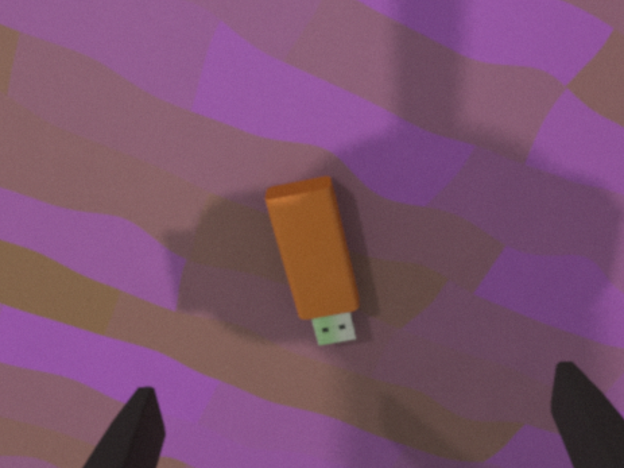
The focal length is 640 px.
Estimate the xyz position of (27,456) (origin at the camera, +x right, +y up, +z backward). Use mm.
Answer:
(-102, -80, -237)

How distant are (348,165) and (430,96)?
0.029 meters

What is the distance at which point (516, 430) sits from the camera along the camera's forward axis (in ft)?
0.745

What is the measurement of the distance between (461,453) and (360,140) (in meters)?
0.128

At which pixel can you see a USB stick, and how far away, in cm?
(316, 255), 18.3 cm

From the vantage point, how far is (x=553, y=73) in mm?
164

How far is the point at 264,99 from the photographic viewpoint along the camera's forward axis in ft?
0.556

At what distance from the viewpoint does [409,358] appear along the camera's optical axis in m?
0.212

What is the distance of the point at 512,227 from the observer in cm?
18.7

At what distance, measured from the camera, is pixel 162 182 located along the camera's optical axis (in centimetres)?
18.2

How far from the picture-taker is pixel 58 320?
207 millimetres

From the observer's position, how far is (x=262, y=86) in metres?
0.168

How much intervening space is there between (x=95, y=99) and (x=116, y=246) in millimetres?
45

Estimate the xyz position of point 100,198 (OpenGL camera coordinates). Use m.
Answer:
(-0.060, 0.010, -0.185)

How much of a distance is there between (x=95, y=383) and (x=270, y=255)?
3.09 inches
